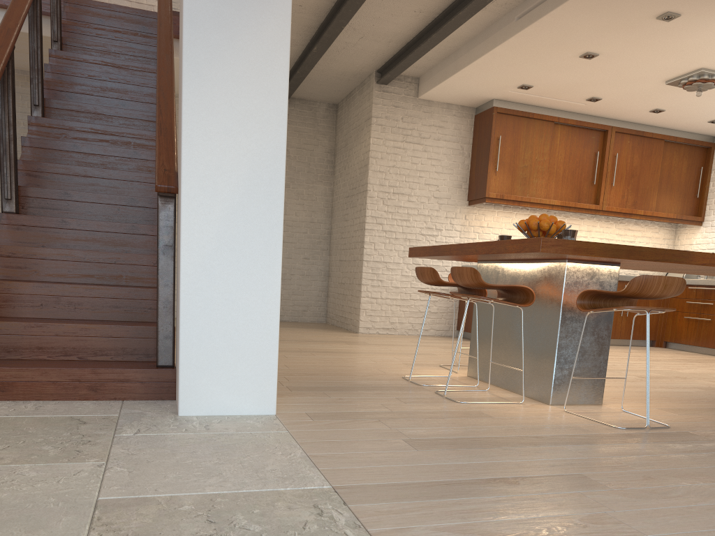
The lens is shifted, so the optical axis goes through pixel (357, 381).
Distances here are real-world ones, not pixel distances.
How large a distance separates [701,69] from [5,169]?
5.97 meters

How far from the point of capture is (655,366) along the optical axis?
5.95m

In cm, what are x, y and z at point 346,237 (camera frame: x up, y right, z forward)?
(189, -14, 798)

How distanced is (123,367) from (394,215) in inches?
197

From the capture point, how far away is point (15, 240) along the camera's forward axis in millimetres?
3619

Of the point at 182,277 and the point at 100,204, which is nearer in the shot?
the point at 182,277

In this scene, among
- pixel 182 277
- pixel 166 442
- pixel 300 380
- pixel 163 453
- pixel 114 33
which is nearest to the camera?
pixel 163 453

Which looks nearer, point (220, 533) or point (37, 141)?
point (220, 533)

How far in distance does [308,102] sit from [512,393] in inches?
241

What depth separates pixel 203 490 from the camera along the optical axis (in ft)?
6.06

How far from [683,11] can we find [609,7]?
56cm

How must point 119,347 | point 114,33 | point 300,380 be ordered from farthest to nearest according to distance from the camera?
1. point 114,33
2. point 300,380
3. point 119,347

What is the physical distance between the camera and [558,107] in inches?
284

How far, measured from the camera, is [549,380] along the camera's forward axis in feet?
11.7

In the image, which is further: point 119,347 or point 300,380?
point 300,380

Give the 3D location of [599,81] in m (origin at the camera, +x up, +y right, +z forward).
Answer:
(3.08, 2.48, 6.25)

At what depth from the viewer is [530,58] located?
5.74m

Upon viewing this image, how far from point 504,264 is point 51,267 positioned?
2.79m

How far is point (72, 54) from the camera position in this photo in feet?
17.2

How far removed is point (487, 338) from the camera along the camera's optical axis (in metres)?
4.24

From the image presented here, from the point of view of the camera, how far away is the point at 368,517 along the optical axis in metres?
1.72

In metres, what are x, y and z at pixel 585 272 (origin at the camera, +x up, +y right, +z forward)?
(0.62, 1.30, 3.48)

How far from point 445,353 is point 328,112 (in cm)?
444
